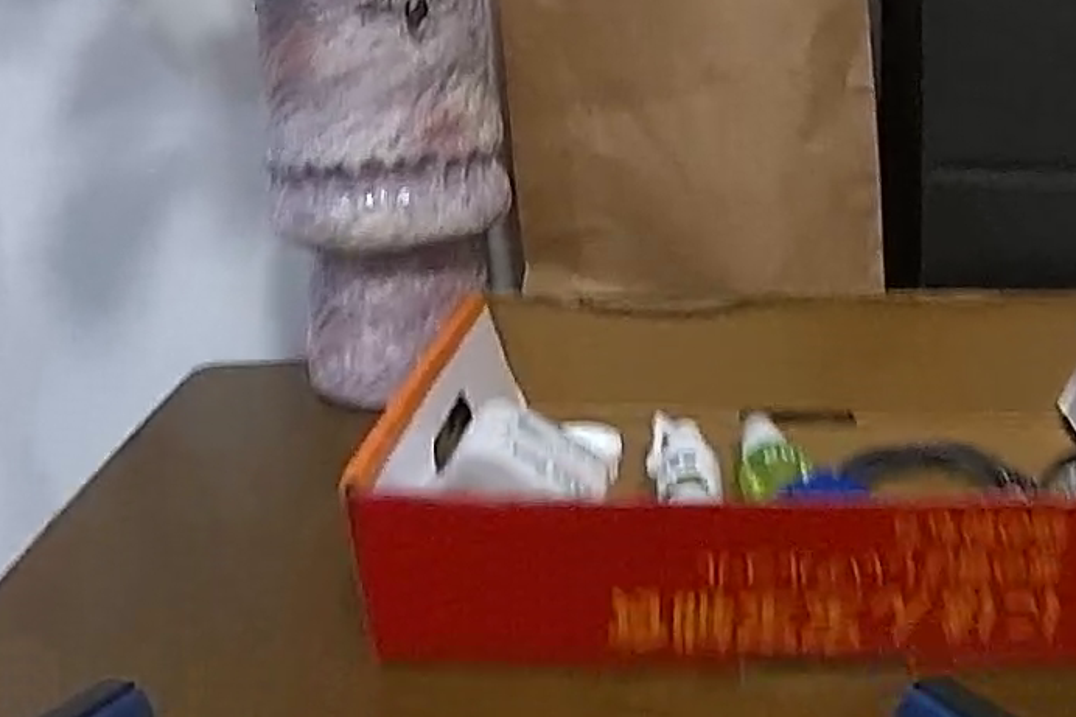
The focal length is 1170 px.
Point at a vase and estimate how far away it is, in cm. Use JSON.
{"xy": [381, 62], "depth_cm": 56.8}
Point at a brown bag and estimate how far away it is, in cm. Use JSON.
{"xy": [692, 118], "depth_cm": 62.2}
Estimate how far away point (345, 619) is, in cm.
45.1
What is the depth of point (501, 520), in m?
0.383
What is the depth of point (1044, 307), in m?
0.552
